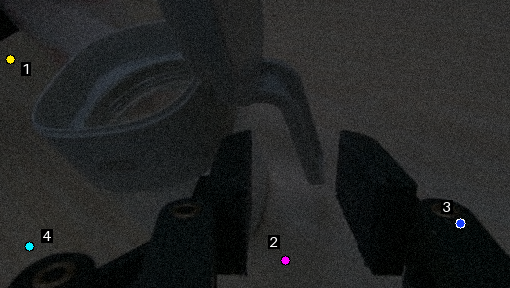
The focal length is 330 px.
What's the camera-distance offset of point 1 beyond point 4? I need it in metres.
0.219
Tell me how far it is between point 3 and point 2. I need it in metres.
0.125
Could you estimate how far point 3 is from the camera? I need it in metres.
0.064
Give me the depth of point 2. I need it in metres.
0.177
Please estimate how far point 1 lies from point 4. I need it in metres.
0.335
